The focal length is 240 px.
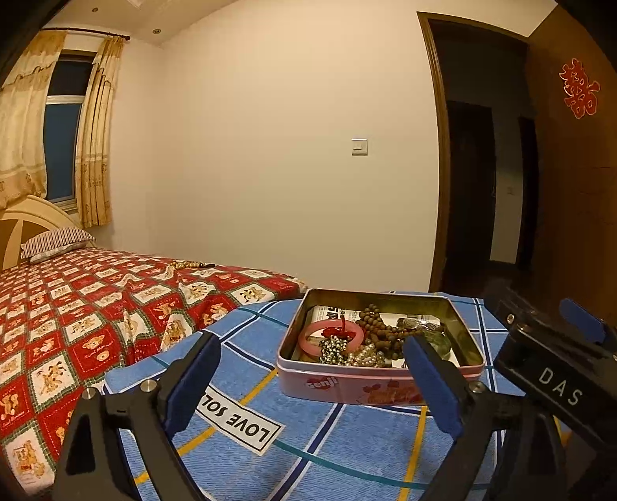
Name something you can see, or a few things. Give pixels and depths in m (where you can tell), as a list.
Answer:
- pink bangle [309, 339]
- beige bead string [187, 265]
- striped pillow [54, 243]
- bed [73, 311]
- open pink tin [372, 384]: 0.179 m
- blue cloth [349, 449]: 0.138 m

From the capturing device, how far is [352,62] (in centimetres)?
110.2

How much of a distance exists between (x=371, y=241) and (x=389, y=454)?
124.6 cm

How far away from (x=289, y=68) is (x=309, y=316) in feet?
5.11

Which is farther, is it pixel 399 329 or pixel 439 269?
pixel 439 269

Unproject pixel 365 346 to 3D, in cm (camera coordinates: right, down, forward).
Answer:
(6.4, 10.6, 24.8)

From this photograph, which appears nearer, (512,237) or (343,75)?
(343,75)

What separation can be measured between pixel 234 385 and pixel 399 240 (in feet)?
4.02

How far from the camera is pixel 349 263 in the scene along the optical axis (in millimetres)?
1390

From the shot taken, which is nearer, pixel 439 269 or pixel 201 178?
pixel 439 269

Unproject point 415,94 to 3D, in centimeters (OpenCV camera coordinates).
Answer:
(58.4, -87.8, 104.5)

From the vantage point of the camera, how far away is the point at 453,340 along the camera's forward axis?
245mm

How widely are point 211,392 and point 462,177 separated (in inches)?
119.06

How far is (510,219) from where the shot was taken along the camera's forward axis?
2.22 metres

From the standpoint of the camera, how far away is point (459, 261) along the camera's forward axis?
2.55 m

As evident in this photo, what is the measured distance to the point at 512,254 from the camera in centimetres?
228.9

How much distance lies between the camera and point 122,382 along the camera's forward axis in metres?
0.16

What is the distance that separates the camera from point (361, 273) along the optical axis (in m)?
1.38
